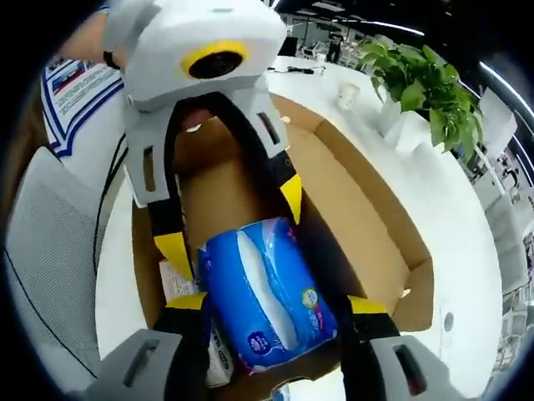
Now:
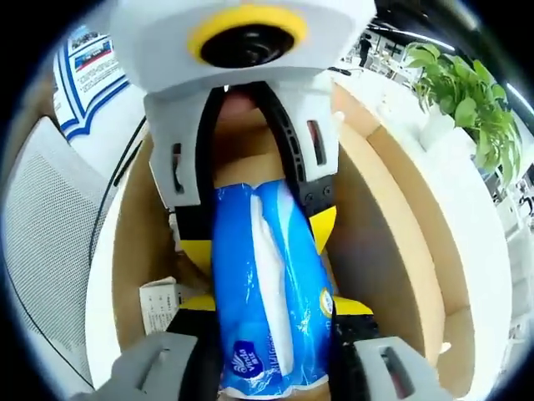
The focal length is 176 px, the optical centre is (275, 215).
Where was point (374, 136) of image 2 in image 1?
[319, 129]
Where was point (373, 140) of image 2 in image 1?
[319, 133]
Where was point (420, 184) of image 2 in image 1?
[361, 164]
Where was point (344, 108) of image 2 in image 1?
[288, 111]
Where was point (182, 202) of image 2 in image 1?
moved
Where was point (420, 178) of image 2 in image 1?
[361, 159]
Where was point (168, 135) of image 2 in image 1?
moved
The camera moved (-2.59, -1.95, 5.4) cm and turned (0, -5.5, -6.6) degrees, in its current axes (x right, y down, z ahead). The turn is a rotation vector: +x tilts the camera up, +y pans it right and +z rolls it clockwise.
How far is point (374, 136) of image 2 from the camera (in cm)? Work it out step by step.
In image 1: (319, 129)
Lens distortion: too large to triangulate
Estimated depth ~ 21.7 cm
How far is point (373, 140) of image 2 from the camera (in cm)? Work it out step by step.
In image 1: (319, 133)
Lens distortion: too large to triangulate
Estimated depth ~ 22.3 cm
